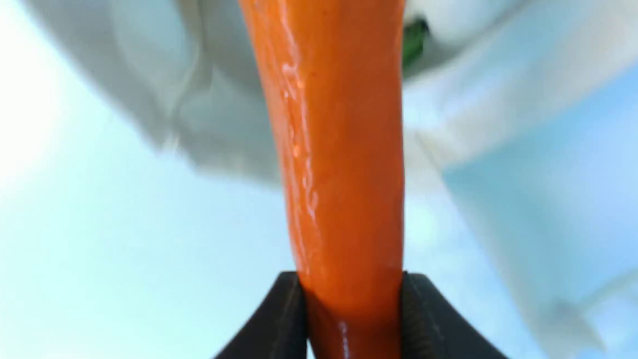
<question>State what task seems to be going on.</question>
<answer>Gripping and moving a long object</answer>
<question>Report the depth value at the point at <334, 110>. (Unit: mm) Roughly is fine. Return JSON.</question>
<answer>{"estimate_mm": 86}</answer>
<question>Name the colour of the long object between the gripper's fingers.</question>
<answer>Orange</answer>
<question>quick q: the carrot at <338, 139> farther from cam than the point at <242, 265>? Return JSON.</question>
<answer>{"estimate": false}</answer>
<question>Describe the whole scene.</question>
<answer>A long, glossy object is held upright between dark gripper fingers at the bottom of the view. Behind it is a blurry, pale background with whitish, curved surfaces and a bluish tint. A small patch of dark green shows near the top.</answer>
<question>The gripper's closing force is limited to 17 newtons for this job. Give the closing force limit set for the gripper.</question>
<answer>17 newtons</answer>
